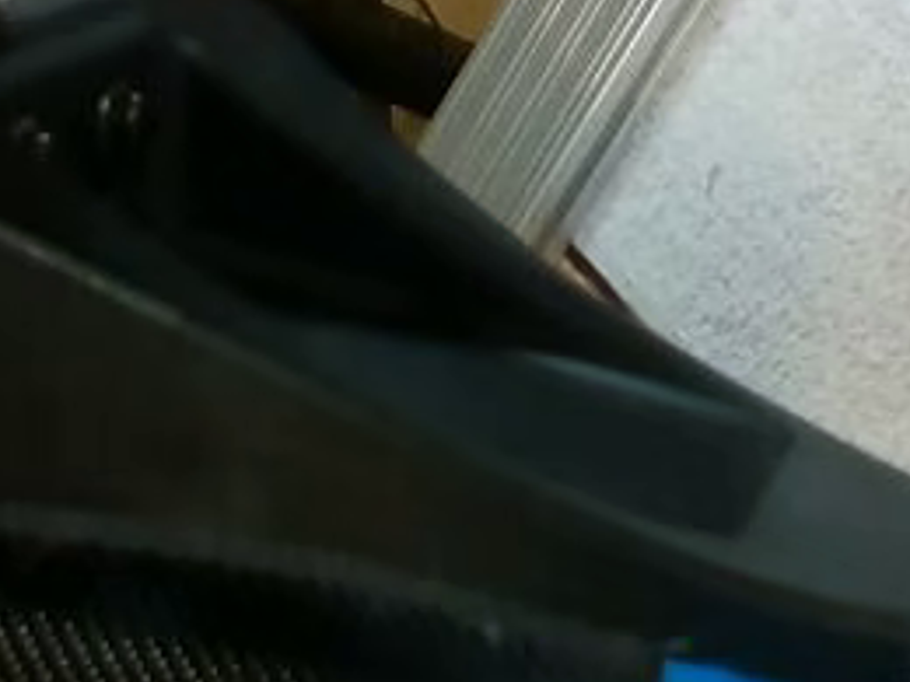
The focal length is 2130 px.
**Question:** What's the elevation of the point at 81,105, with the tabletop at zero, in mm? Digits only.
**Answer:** 317

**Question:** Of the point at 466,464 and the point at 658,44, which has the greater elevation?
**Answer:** point at 466,464

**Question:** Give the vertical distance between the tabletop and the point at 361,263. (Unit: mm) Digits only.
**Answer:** 295

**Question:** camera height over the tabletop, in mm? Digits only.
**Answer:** 370

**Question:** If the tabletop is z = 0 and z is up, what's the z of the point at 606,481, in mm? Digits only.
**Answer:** 289

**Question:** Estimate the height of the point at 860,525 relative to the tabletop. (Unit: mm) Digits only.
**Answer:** 274

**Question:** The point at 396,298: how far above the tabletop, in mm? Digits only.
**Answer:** 292

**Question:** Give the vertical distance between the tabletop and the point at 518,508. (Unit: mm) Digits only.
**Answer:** 295

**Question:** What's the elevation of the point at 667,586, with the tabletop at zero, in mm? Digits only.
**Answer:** 287

